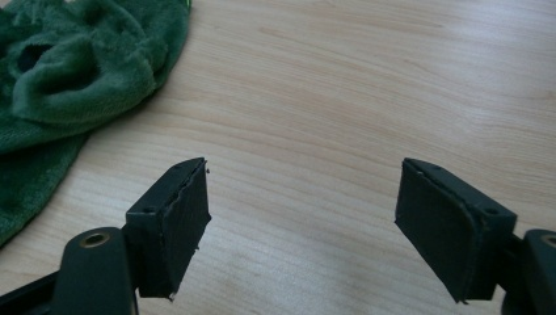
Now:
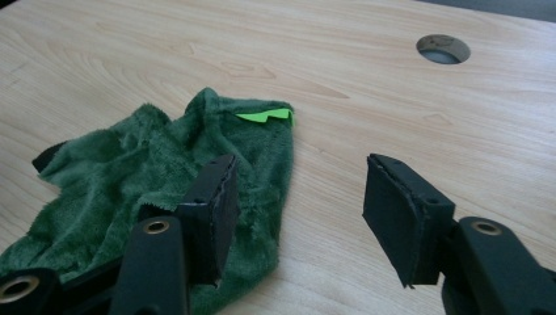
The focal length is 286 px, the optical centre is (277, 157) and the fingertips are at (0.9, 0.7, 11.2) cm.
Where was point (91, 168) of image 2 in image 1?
out of view
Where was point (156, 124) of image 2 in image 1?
[50, 1]
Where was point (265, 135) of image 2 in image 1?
[156, 4]
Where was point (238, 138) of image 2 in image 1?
[130, 6]
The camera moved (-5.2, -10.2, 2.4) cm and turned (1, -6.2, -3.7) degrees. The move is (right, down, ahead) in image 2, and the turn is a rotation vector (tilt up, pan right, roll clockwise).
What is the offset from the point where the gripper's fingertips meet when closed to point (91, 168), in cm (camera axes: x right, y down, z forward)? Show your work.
Match in image 1: out of view, so can't triangulate
Depth ≈ 19.3 cm
Right of the camera ≈ -12.7 cm
Down from the camera ≈ 0.8 cm
Offset = (right, down, depth) − fingertips = (-12.7, 0.8, 19.3) − (0.9, 0.7, 11.2) = (-13.6, 0.1, 8.1) cm
Between the fingers? no
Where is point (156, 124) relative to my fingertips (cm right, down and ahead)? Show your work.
Match in image 1: (50, 1)
Lens distortion: small
Corrected for the turn = (50, 1) rotated by (-1, 6.2, 3.7) degrees = (108, 6)
Shift in y = 6 − 124 = -118 px
Pixels from centre = 6 − 157 = -151 px
Depth = (focal length × move down − pixels from centre × move ahead) ÷ shift = (286 × (-10.2) − (-151) × 2.4) ÷ (-118) = (-2917.2 − (-362.4)) ÷ (-118) = -2554.8 ÷ (-118) = 21.7 cm
Right of the camera = (x − centre x) × depth ÷ focal length = (156 − 277) × 21.7 ÷ 286 = -9.2 cm
Down from the camera = (y − centre y) × depth ÷ focal length = (124 − 157) × 21.7 ÷ 286 = -2.5 cm
Offset = (right, down, depth) − fingertips = (-9.2, -2.5, 21.7) − (0.9, 0.7, 11.2) = (-10.1, -3.2, 10.5) cm
Between the fingers? no
